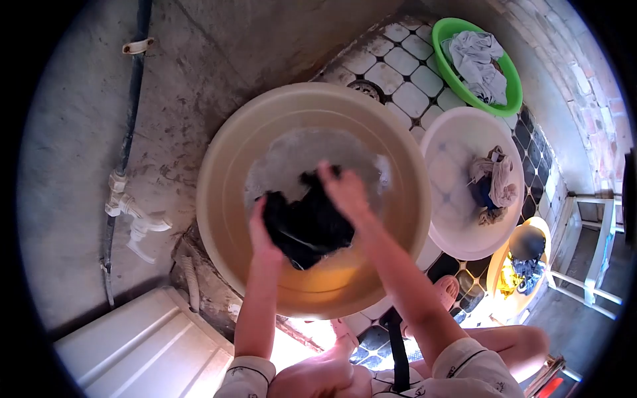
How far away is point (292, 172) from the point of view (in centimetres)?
46.2

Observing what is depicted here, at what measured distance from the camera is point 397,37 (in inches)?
18.69

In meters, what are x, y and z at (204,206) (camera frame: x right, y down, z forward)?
(-0.248, 0.015, 0.354)

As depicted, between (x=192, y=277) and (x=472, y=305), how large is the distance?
0.91 m

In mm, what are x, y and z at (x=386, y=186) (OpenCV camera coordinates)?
(129, -28, 435)

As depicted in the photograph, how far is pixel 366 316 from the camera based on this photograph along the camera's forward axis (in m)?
0.51

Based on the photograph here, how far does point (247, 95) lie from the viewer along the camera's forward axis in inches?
13.95

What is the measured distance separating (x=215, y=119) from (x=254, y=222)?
0.21 meters

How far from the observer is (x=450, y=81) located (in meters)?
0.42

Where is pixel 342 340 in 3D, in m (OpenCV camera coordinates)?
(0.039, 0.373, 0.439)

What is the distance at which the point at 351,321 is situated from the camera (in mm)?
520

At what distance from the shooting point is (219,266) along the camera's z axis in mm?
358

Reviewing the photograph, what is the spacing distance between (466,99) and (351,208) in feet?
1.51

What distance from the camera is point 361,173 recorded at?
45.7 cm

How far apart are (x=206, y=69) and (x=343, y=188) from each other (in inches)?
11.45

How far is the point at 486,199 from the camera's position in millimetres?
422

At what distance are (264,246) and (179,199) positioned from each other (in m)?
0.27
